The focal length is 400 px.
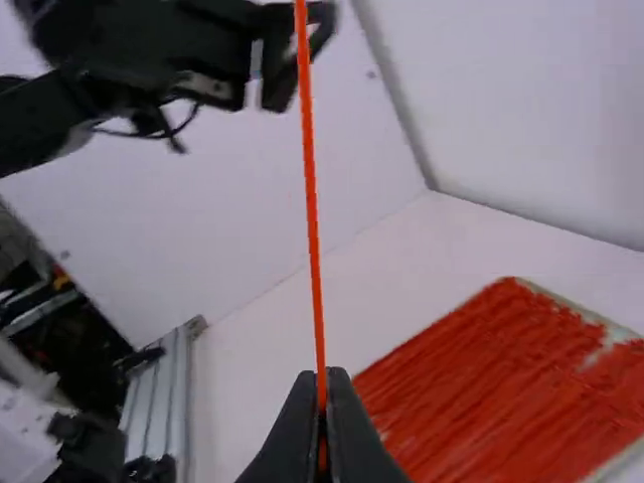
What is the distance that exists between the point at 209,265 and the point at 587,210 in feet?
2.321

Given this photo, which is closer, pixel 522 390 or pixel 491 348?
pixel 522 390

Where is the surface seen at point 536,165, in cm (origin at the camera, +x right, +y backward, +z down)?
(34.5, -63.4, -13.1)

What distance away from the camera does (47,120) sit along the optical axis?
0.859 feet

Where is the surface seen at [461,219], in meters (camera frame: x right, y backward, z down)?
(0.275, -0.786, -0.052)

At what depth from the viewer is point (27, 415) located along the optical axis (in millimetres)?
363

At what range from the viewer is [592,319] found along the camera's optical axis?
452 millimetres

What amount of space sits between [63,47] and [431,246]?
2.189ft

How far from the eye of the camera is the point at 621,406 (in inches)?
14.02

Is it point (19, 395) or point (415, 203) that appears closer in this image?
point (19, 395)

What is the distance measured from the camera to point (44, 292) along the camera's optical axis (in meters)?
1.595

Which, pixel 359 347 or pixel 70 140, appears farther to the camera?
pixel 359 347

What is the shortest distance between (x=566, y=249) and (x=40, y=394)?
1.222 metres

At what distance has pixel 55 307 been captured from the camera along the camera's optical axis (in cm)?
159.3

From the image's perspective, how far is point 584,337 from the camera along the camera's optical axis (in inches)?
17.13

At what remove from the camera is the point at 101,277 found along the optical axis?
80.6 cm

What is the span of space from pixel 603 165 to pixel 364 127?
48.5cm
